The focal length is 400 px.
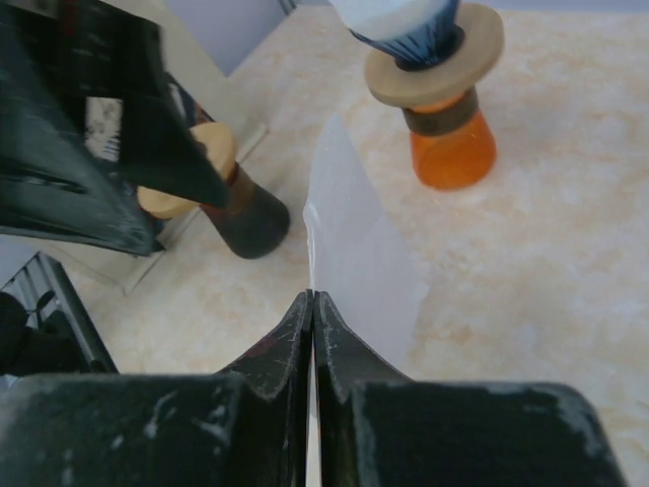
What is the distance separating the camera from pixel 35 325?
2.076 ft

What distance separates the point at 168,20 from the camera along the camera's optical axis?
0.509 metres

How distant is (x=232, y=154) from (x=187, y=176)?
5.69 inches

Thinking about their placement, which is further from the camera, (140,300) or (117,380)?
(140,300)

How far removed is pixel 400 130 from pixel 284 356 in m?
0.472

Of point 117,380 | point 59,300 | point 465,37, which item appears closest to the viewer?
point 117,380

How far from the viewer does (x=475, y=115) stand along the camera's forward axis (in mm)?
370

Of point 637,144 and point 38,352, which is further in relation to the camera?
point 38,352

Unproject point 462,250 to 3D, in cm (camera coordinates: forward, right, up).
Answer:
(38.6, 13.5, -0.3)

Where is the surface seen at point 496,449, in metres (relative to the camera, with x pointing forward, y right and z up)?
(0.030, 0.013, -0.016)

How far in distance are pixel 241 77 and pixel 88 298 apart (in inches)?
19.41

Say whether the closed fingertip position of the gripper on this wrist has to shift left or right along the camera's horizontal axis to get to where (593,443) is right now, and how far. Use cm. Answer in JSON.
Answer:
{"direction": "right", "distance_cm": 2.5}

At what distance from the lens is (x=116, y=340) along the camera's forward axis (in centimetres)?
53.5

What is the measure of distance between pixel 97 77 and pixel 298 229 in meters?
0.302

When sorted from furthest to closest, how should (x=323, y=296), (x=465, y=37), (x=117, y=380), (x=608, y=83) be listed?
1. (x=608, y=83)
2. (x=465, y=37)
3. (x=323, y=296)
4. (x=117, y=380)

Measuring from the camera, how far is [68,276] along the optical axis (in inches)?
26.64

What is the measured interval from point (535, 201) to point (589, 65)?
190mm

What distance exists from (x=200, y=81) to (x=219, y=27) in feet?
1.102

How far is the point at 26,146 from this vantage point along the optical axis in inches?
6.07

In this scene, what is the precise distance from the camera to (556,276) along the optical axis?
336mm

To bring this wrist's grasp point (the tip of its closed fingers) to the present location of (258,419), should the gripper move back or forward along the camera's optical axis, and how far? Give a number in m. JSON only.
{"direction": "back", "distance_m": 0.111}

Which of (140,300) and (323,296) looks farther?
(140,300)

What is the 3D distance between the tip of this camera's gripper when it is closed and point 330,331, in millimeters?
47

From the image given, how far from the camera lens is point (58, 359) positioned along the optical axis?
0.528 metres

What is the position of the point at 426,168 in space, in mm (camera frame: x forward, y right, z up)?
(423, 109, 83)

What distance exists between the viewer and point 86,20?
0.198m

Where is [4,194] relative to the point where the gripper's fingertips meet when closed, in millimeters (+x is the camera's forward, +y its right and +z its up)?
(12, -128, 42)
